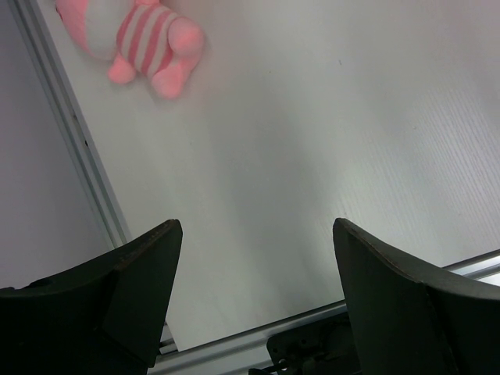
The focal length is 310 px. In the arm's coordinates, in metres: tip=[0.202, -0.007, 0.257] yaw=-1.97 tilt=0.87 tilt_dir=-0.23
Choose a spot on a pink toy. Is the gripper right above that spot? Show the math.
Pink toy: pixel (148, 39)
Where the gripper would land: (295, 200)
Gap right in the image ≈ -0.155 m
Gap up in the image ≈ 0.183 m
Image right, in the arm's axes = (cos(yaw), sin(yaw)) = (cos(-1.97), sin(-1.97)) = (-0.389, -0.921)
Image up, in the arm's axes = (-sin(yaw), cos(yaw)) = (0.921, -0.389)
Move = gap right × image right + gap up × image up = -0.155 × (-0.389, -0.921) + 0.183 × (0.921, -0.389) = (0.229, 0.072) m
Target = tip + move = (0.202, -0.007) + (0.229, 0.072) = (0.431, 0.065) m
Length of the move = √(0.229² + 0.072²) = 0.240 m
Lined up (within 0.02 m)? 0.240 ≥ 0.02, so no
